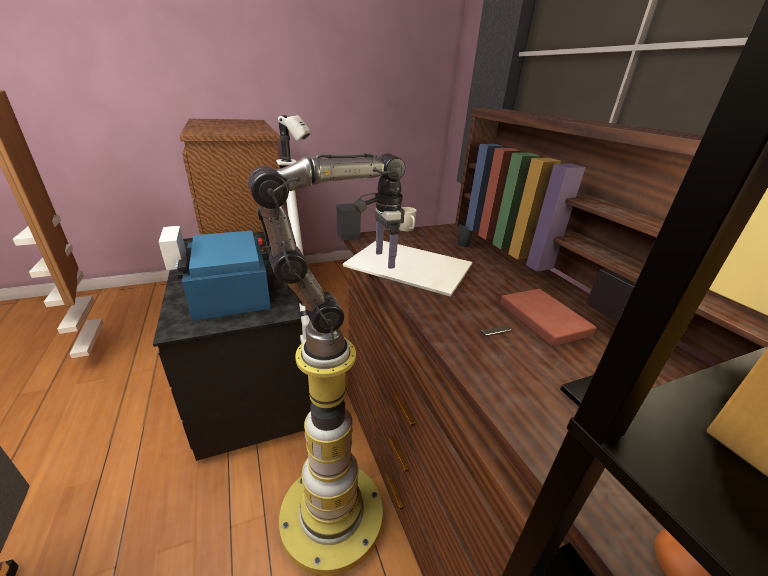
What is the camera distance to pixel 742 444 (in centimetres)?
35.8

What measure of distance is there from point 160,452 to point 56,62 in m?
2.456

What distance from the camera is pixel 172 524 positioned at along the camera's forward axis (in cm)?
143.8

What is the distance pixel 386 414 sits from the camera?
137.1 centimetres

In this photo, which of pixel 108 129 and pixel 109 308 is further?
pixel 109 308

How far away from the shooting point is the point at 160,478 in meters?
1.596

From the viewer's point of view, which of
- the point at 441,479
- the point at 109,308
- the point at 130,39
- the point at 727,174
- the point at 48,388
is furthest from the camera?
the point at 109,308

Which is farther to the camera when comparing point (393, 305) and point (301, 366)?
point (393, 305)

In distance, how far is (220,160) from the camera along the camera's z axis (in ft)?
6.609

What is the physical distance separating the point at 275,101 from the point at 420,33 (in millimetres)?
1312

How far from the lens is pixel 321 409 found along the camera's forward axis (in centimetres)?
114.5

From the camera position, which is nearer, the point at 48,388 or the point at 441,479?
the point at 441,479

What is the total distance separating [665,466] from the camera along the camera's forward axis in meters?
0.350

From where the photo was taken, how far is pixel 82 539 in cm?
137.6

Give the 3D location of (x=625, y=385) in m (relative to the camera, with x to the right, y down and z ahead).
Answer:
(0.224, 0.090, 0.333)

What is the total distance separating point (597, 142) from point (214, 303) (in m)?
1.421

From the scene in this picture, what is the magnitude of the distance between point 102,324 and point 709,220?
2.914 m

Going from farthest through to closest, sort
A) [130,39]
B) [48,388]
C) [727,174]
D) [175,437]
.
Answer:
1. [130,39]
2. [48,388]
3. [175,437]
4. [727,174]

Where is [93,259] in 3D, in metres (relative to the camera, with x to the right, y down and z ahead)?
(-2.292, -0.225, 2.834)

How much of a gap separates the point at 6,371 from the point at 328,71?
2.902 m

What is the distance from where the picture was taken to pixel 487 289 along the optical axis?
46.82 inches

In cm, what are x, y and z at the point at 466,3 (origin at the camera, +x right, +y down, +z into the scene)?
(67.4, -232.6, 293.7)

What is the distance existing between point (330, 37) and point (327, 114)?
1.733ft
